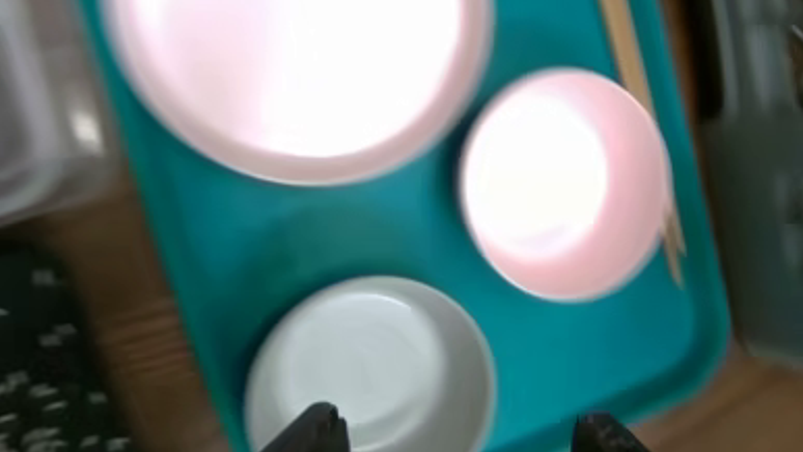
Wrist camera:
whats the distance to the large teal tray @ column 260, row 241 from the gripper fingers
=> 27.6 cm.
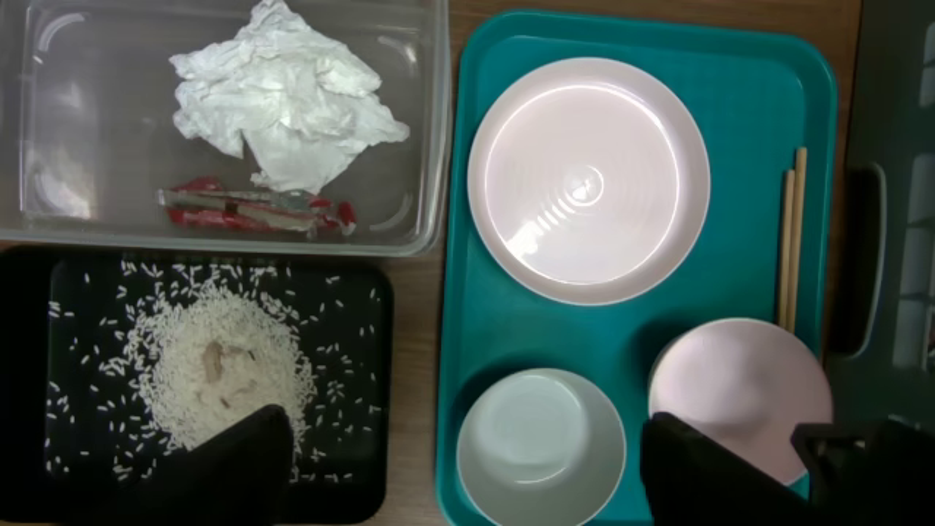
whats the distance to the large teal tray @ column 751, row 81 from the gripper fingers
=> 41.8 cm.
